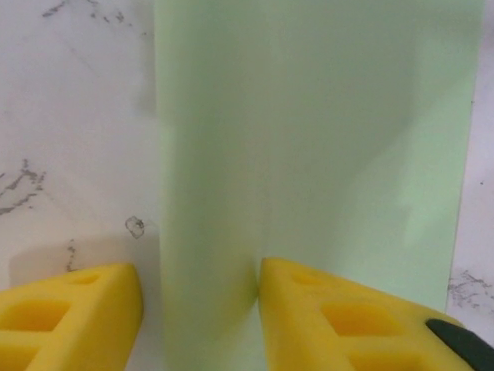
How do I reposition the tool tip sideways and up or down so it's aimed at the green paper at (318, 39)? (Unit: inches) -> right: 1 and up: 2
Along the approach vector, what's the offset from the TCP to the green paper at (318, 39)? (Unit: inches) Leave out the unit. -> 1
